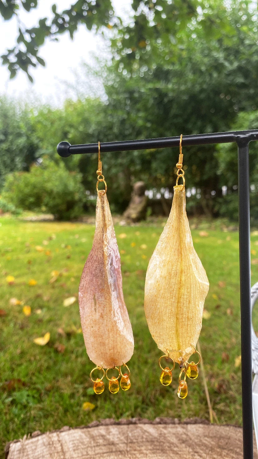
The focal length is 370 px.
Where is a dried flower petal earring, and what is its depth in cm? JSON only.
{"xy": [175, 291], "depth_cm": 15.8}
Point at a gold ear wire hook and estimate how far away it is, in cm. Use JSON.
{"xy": [180, 164], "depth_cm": 15.8}
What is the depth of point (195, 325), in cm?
16.1
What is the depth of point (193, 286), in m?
0.16
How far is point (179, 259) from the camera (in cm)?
15.7
